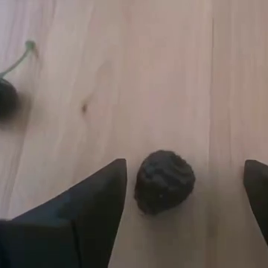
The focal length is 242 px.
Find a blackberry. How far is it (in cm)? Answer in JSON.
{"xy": [164, 181], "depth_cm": 9.5}
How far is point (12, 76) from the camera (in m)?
0.128
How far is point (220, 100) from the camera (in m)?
0.112
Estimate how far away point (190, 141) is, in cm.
11.0
